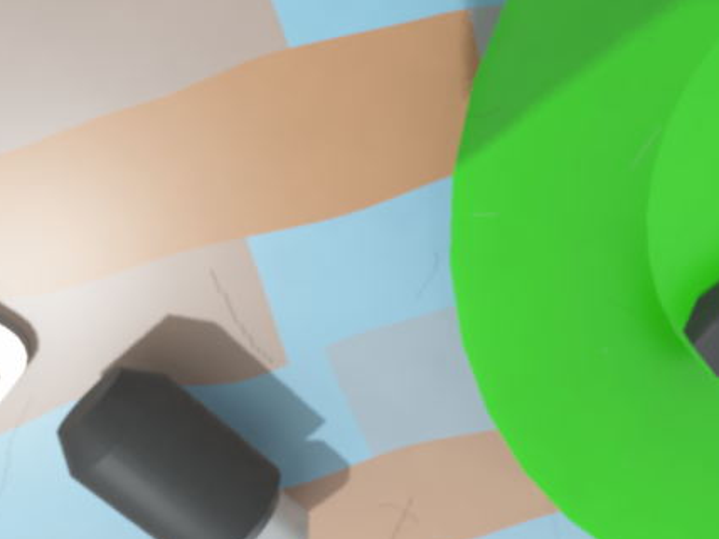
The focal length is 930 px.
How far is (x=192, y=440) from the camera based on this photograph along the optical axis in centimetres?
17.5

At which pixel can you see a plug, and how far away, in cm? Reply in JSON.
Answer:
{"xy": [182, 477], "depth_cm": 17.3}

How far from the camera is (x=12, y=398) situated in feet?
0.64

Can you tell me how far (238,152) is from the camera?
0.569 ft

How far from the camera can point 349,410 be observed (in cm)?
19.4

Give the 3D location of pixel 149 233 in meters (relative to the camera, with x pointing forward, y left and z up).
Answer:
(0.180, 0.038, 0.007)

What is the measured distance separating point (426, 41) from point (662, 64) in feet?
0.14

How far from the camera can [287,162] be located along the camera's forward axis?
0.570 ft

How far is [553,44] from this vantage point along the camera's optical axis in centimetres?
14.7

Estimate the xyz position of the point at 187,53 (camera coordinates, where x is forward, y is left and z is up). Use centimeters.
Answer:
(16.7, 2.9, 3.7)

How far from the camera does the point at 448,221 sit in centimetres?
17.7

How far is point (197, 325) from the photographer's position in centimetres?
18.7
